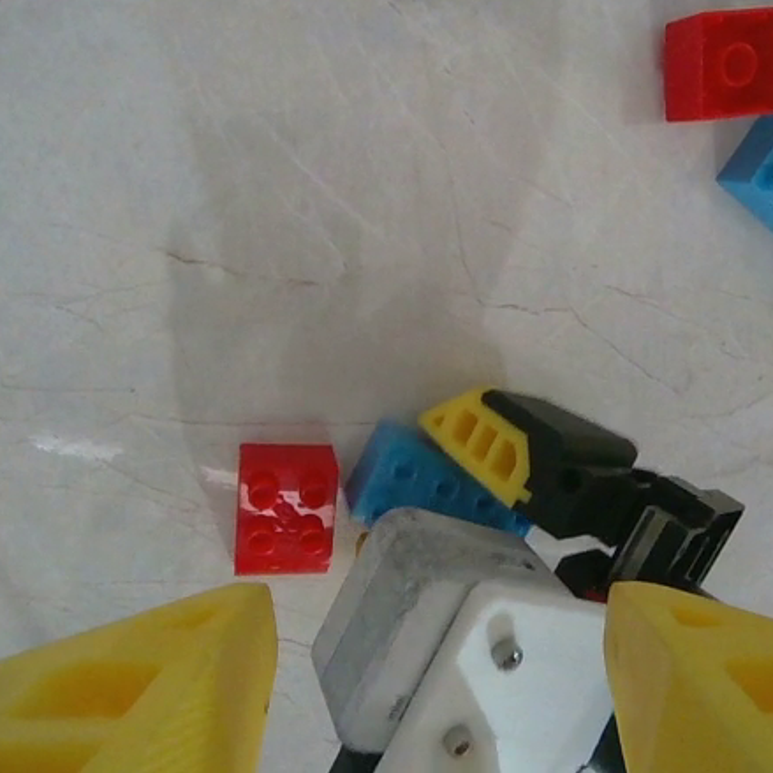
### Does hugging the right side of the frame give more or less clearance from the red lego near (724, 55) than hugging the left side?
less

### Does hugging the left side of the frame give less or more clearance from the red lego near (724, 55) than hugging the right side?
more

